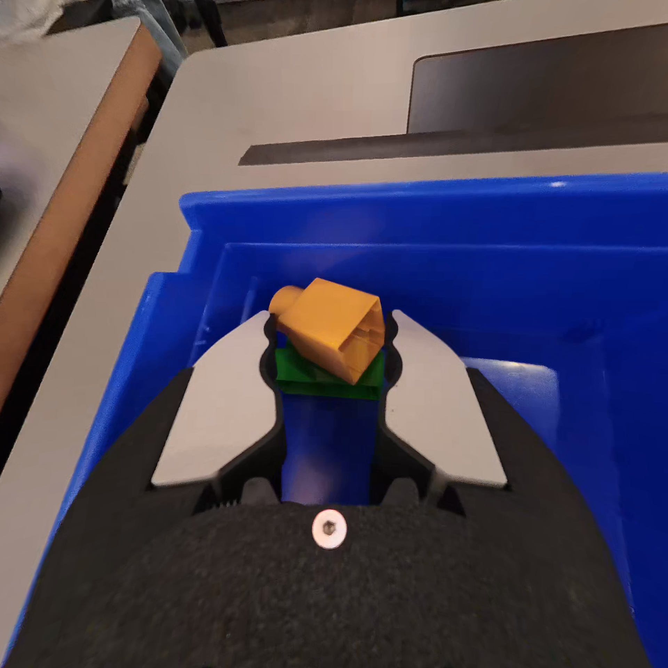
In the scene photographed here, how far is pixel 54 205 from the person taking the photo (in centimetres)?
25.2

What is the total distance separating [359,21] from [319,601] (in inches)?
83.94

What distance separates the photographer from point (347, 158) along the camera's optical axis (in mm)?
238

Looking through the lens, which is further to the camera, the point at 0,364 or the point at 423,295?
the point at 0,364

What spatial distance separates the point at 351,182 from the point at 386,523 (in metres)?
0.24

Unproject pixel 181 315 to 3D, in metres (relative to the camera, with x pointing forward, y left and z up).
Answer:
(0.111, 0.060, 0.007)

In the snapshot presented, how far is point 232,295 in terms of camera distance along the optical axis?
138 millimetres

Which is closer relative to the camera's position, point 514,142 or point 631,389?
point 631,389

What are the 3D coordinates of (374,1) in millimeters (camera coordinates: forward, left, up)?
(1443, -211, 1712)

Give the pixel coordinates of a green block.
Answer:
(325,383)

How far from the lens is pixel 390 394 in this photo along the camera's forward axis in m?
0.08

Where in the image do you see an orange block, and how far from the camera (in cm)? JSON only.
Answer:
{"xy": [325, 321], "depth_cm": 12.2}

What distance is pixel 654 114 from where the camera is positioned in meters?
0.19

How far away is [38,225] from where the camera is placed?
242 mm

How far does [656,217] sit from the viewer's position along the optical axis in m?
0.08

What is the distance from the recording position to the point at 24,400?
9.55 inches

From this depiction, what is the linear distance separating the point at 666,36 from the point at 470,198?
300 mm

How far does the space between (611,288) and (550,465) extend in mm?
97

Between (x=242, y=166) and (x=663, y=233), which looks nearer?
(x=663, y=233)
